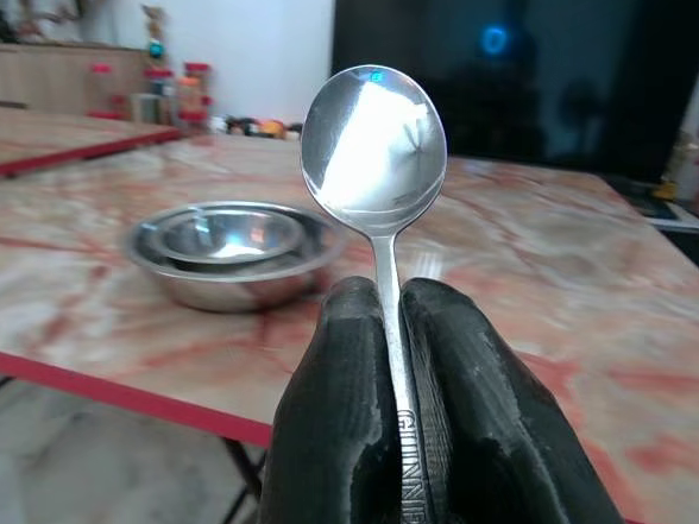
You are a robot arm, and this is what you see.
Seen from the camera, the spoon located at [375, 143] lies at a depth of 12.8 cm.
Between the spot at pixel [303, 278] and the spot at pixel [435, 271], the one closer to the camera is the spot at pixel [303, 278].
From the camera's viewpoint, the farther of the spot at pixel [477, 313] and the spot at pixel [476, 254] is the spot at pixel [476, 254].
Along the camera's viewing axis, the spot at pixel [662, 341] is 35.1 cm out.
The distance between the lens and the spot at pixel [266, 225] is 40.6 cm.
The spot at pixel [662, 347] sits 34.4 cm from the camera.
